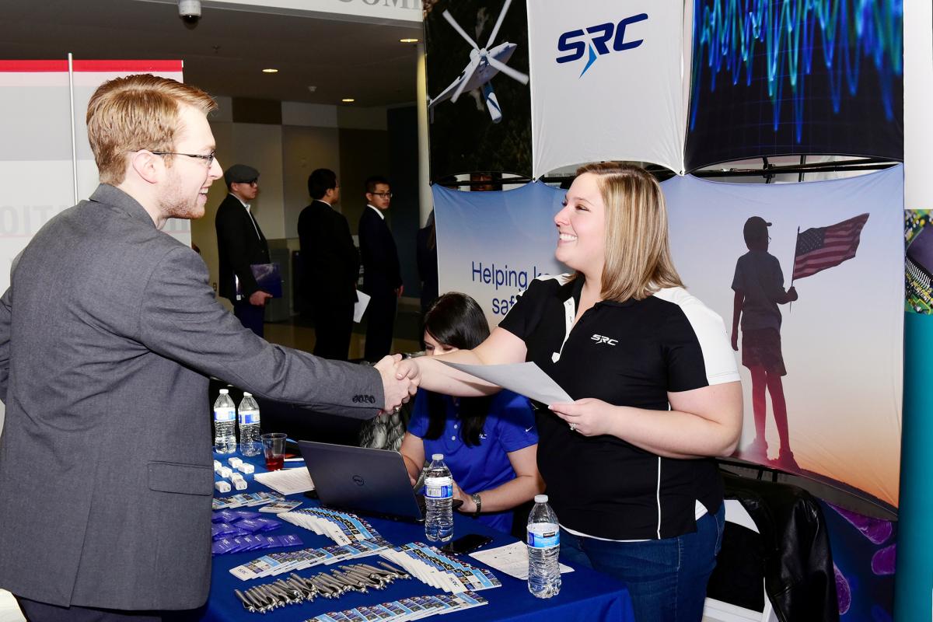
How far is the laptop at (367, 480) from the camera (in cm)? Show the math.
Endpoints: (298, 441), (422, 518)
Physical span ≈ 37.3 cm
Apparent span = √((422 - 298)² + (518 - 441)²) = 146 px
Focal length ≈ 910 px
Distance = focal length · physical span / apparent span = 910 · 37.3 / 146 = 232.5 cm
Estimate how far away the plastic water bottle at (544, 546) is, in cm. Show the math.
Endpoints: (541, 494), (545, 599)
Physical span ≈ 21.8 cm
Apparent span = √((545 - 541)² + (599 - 494)²) = 105 px
Distance = focal length · physical span / apparent span = 910 · 21.8 / 105 = 188.9 cm
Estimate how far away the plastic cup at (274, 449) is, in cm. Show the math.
Endpoints: (274, 433), (274, 470)
Physical span ≈ 12.4 cm
Apparent span = 470 - 433 = 37 px
Distance = focal length · physical span / apparent span = 910 · 12.4 / 37 = 305.0 cm
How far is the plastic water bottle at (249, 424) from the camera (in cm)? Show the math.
Endpoints: (248, 392), (250, 457)
Physical span ≈ 23.6 cm
Apparent span = √((250 - 248)² + (457 - 392)²) = 65 px
Distance = focal length · physical span / apparent span = 910 · 23.6 / 65 = 330.4 cm
